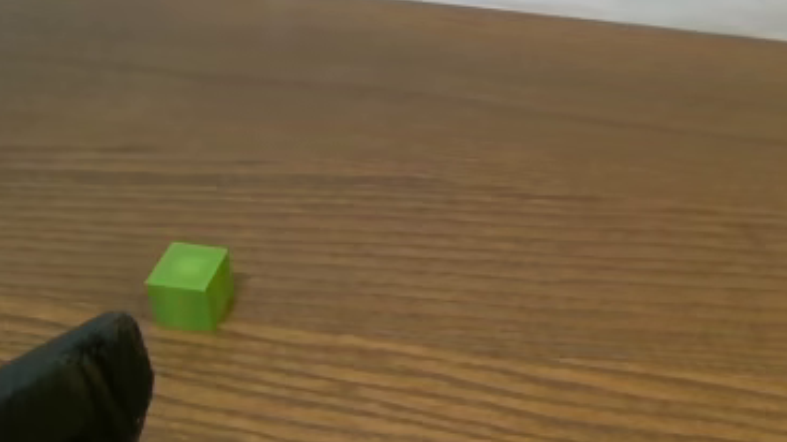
Along the approach direction, how far must the gripper still advance to reach the green cube?

Approx. 13.5cm.

Q: lateral offset of the green cube from the end effector's fingertips.

Close to 13.5cm to the left.

